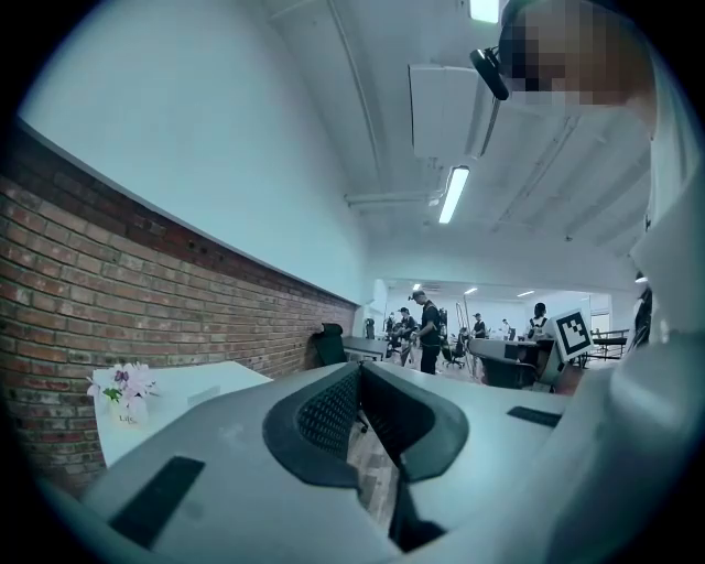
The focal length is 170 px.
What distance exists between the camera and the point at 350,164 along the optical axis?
2.099 meters

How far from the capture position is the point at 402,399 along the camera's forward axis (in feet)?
0.222

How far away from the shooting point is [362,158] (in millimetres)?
1971

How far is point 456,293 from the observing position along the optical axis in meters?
5.014

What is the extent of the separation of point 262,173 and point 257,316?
3.262 feet

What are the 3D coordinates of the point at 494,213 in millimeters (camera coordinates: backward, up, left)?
(-2654, 1388, -2795)

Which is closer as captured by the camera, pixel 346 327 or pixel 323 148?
pixel 323 148

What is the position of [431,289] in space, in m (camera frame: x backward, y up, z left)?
(-4.984, -0.238, -2.383)

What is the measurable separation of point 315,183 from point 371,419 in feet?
6.056

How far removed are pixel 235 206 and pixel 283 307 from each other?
0.923 metres

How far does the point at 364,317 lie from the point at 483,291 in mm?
4392

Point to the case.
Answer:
(203,393)

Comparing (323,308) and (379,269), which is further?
(379,269)

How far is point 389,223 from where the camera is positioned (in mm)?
3492

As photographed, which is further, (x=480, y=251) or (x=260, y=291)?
(x=480, y=251)

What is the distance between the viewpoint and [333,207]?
1.966 meters

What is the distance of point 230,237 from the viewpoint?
74.3 cm

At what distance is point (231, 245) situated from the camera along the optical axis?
0.757 meters
